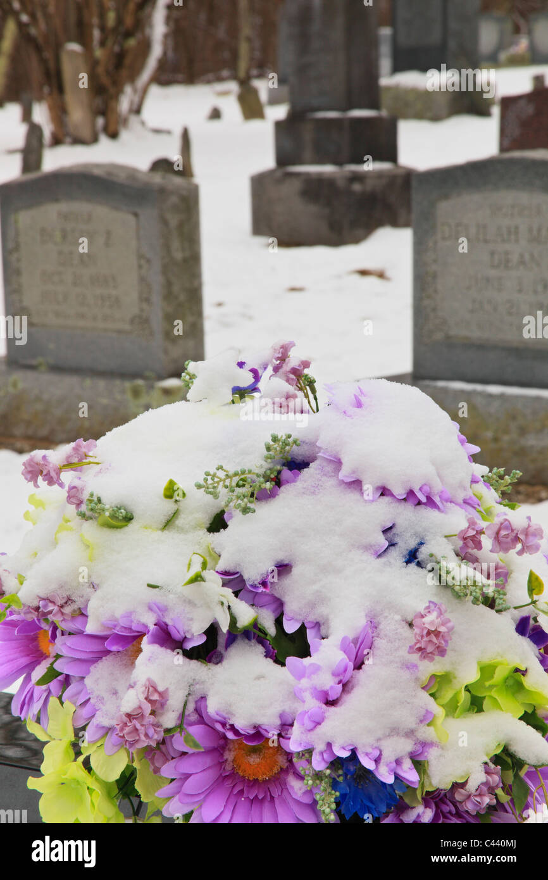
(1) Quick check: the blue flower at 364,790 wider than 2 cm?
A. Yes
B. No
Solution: A.
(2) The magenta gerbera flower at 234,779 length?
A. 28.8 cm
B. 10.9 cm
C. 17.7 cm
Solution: B.
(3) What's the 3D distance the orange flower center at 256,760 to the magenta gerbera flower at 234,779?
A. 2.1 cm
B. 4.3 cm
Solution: A.
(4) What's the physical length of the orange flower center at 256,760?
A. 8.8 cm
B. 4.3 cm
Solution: B.
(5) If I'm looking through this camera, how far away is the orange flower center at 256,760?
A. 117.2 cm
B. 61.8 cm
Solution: A.
